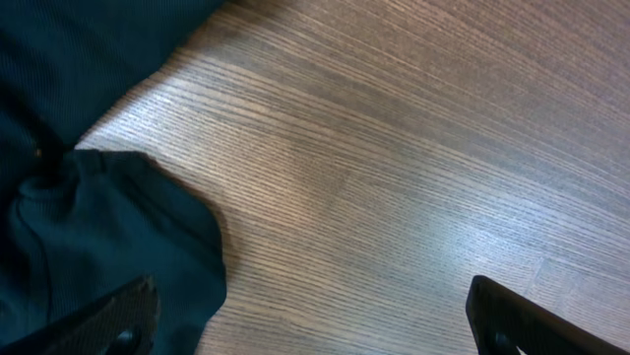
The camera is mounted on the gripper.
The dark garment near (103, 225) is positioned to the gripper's left.
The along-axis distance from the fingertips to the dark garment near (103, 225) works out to 1.7 in.
